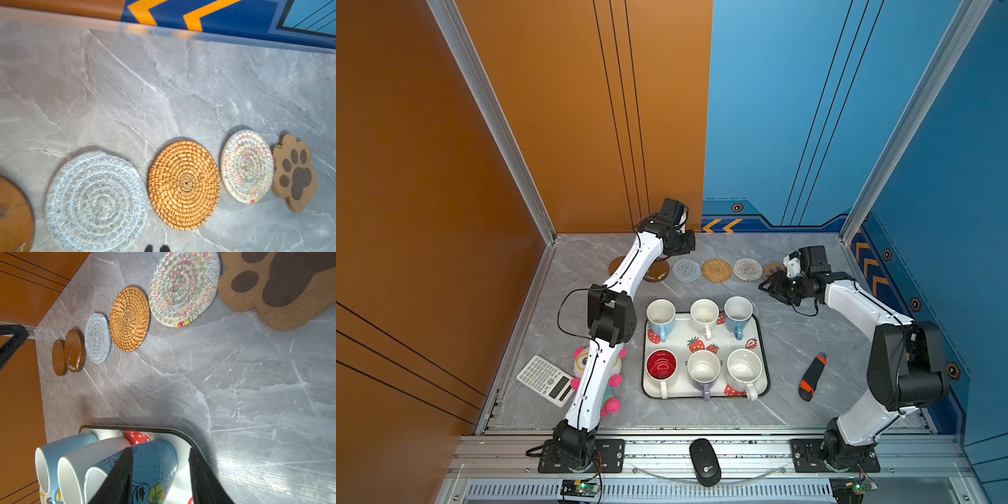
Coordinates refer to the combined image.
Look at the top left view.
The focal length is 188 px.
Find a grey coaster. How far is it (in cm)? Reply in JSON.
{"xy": [96, 204], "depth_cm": 19.8}
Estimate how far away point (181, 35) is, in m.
0.28
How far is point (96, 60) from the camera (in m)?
0.22
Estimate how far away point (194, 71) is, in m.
0.27
